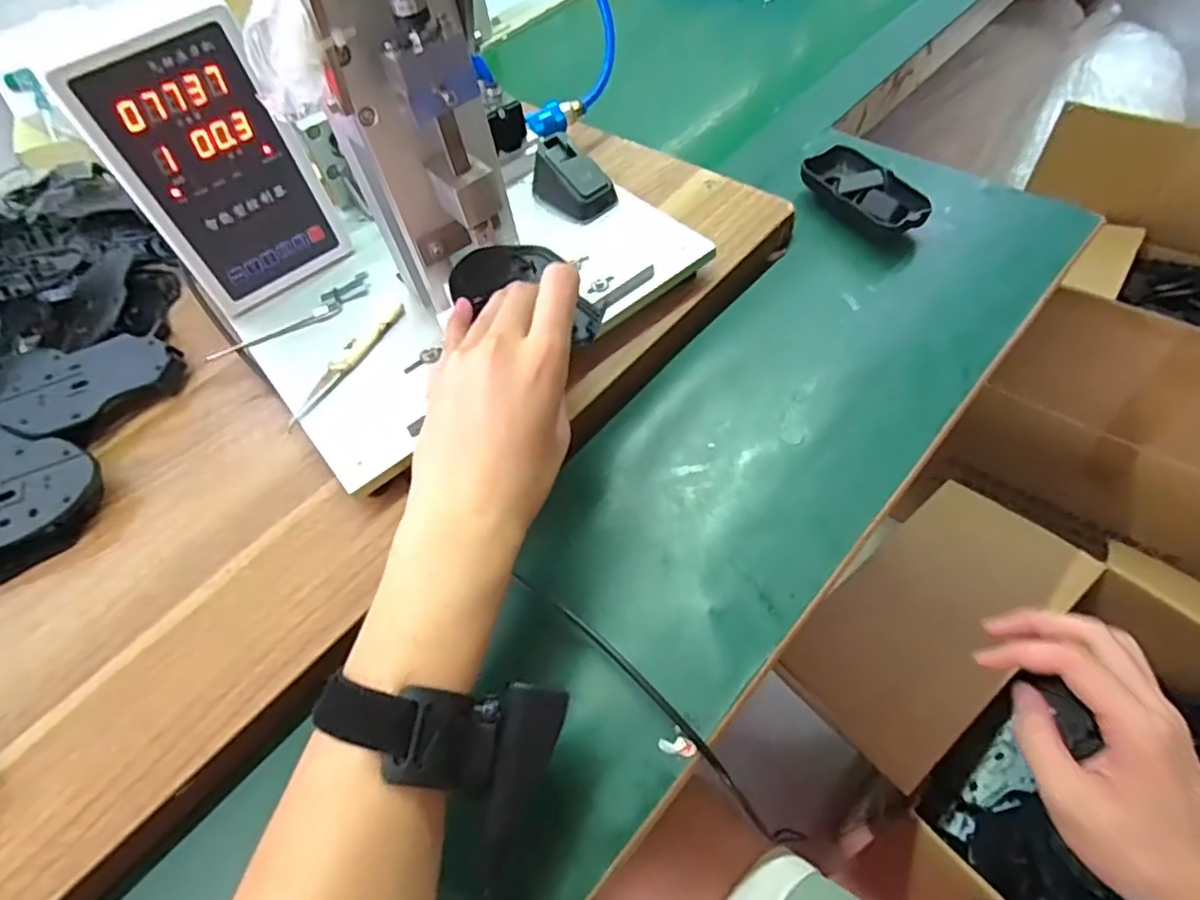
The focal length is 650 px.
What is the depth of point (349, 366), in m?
0.44
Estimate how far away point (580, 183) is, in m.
0.49
